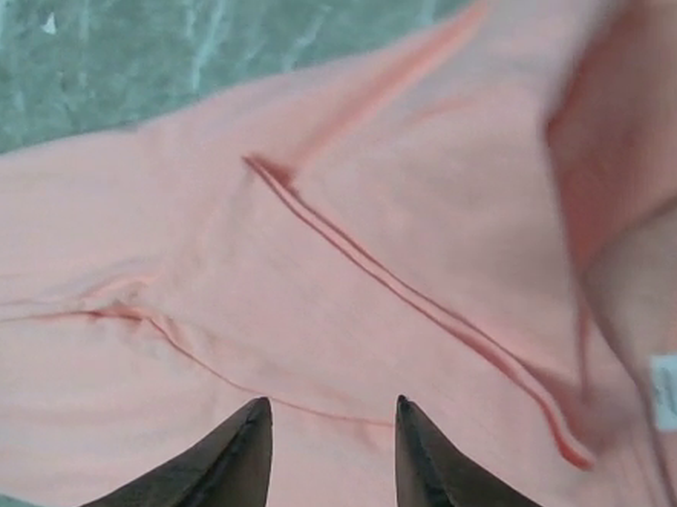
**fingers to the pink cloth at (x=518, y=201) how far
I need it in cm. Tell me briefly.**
Roughly 8.5 centimetres.

